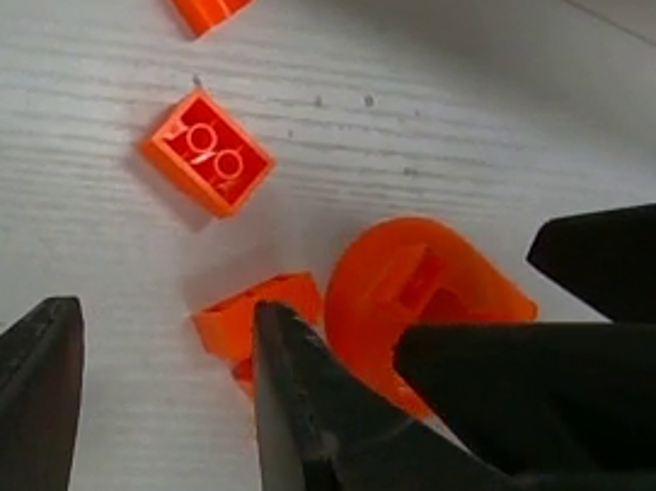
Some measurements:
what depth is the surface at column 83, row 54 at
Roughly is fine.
200 millimeters
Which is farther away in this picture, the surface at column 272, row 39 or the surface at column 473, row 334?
the surface at column 272, row 39
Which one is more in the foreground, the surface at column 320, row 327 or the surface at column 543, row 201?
the surface at column 320, row 327
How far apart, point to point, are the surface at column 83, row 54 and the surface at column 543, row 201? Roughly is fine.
122 millimeters
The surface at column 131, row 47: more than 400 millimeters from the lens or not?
no
